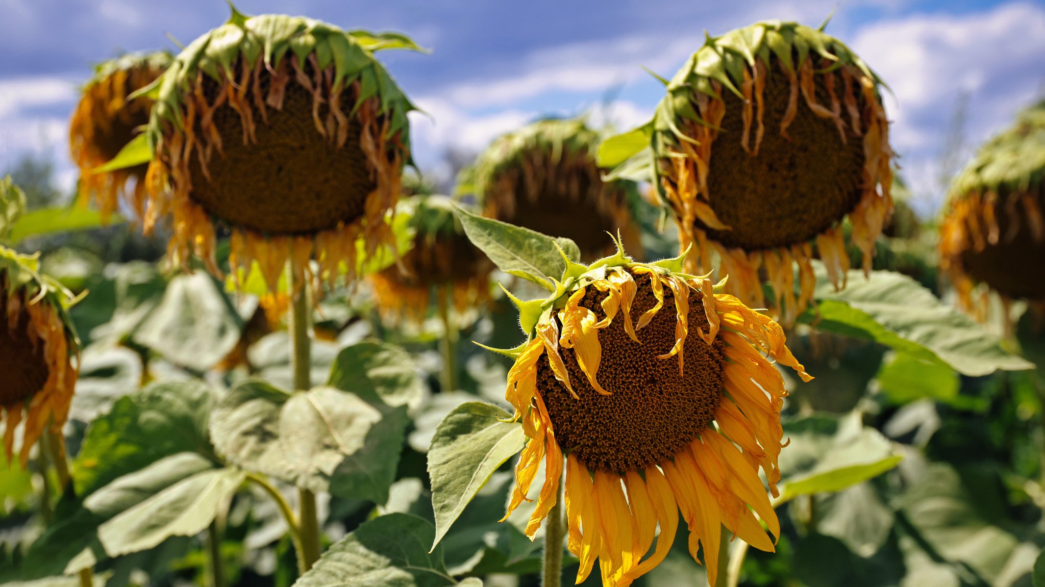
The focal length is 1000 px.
(1) Which of these two is further from the camera: the surface at <997, 499>, the wilted sunflower at <773, 157>?
Solution: the surface at <997, 499>
(2) Determine the distance from the surface at <715, 454> to the large heart-shaped leaf at <908, 322>. In meters, please.
Solution: about 0.33m
(3) The wilted sunflower at <773, 157> and the brown seed disc at <636, 388>: distance? In meters, please.
Solution: about 0.28m
(4) How far does the camera sit from the green plant stalk at <303, 383>? In meters, please.
Solution: about 1.03m
(5) What is the Euclidean distance between the green plant stalk at <303, 383> and the sunflower at <649, 413>? In meters, please.
Solution: about 0.45m
